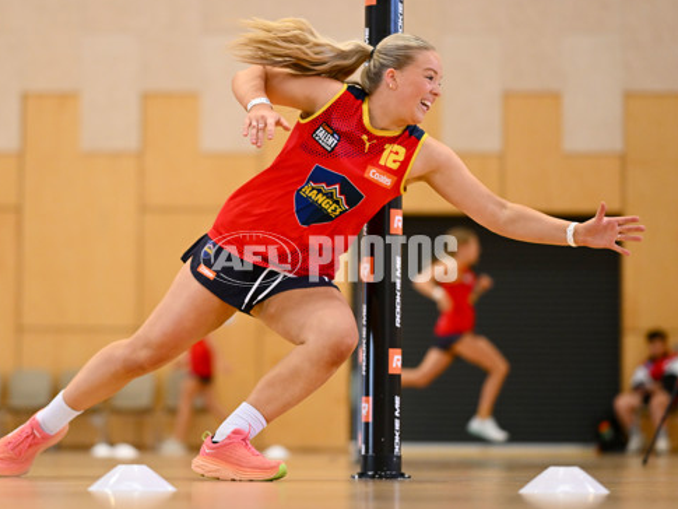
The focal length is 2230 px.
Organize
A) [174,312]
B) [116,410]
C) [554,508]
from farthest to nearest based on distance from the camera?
[116,410] > [174,312] > [554,508]

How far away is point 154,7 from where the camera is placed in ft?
76.2

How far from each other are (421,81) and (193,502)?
2518 mm

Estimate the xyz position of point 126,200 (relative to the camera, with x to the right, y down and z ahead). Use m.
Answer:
(-2.21, -0.56, 23.12)

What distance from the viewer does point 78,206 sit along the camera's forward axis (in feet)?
76.2

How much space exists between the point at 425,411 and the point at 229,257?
1548cm

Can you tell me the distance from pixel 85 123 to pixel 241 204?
617 inches

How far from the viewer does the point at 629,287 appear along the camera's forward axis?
22947mm

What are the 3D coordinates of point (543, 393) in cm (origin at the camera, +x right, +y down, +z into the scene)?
(210, 143, 2288)

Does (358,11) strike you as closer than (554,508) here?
No

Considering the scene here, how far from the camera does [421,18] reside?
75.7ft

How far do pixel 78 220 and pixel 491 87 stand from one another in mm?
4503

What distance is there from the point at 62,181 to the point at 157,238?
3.91 feet

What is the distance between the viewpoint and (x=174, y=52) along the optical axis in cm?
2322

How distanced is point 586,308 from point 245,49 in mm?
15294

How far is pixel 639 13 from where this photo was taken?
75.7ft

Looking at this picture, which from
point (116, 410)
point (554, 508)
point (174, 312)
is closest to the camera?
point (554, 508)

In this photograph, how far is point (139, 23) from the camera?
23248mm

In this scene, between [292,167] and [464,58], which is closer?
[292,167]

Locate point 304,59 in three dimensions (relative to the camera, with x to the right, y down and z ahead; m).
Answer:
(-0.13, -0.70, 8.00)

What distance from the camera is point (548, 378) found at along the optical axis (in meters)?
22.9

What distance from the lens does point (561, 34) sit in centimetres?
2307
